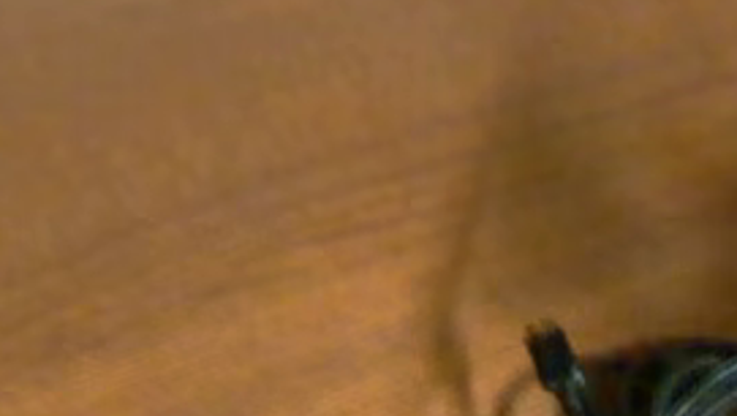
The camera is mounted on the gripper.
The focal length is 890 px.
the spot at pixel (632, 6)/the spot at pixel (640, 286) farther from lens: The spot at pixel (632, 6).
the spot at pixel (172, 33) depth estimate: 42.9 centimeters.
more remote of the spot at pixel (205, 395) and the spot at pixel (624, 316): The spot at pixel (624, 316).
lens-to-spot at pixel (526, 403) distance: 36.4 centimeters.
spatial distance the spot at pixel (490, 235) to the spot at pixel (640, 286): 6.8 centimeters.
